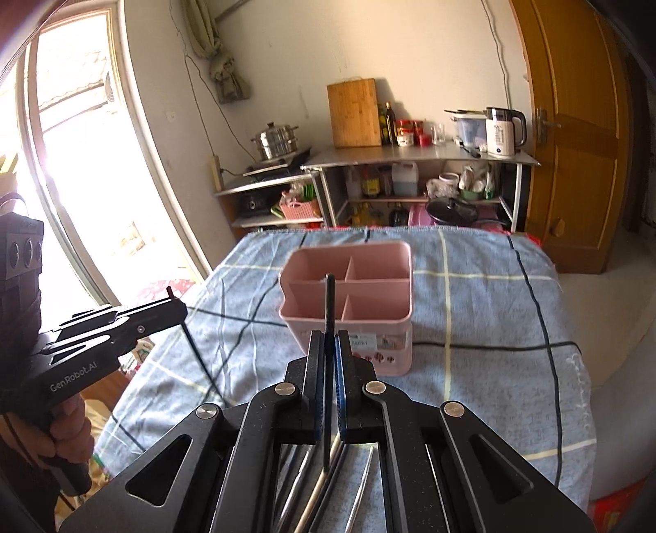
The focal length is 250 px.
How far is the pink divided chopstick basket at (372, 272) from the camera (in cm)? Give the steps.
True size ≈ 15.5 cm
Opposite edges: (280, 308), (411, 308)
Apparent size = 411 - 280 = 131 px
Depth = focal length · true size / apparent size = 250 · 15.5 / 131 = 29.6 cm
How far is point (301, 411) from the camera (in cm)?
7.1
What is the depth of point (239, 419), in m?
0.07
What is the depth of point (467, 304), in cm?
35.7
